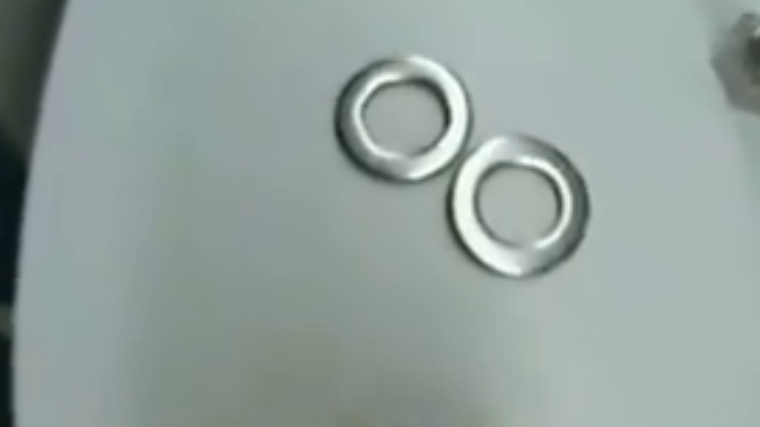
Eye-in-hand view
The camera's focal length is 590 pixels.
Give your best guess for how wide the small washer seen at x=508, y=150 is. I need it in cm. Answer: Maybe 3.4 cm.
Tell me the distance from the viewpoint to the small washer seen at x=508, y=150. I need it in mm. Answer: Looks like 144 mm.
